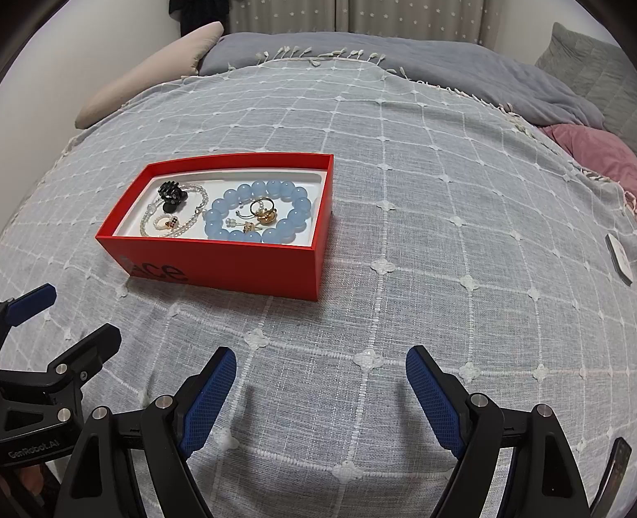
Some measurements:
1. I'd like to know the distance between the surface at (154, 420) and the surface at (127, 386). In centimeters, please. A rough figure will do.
12
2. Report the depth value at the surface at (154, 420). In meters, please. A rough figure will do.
0.05
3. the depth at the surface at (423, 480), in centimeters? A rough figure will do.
9
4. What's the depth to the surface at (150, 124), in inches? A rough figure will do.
16
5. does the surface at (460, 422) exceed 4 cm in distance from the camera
yes
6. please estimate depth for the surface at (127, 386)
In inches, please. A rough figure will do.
5
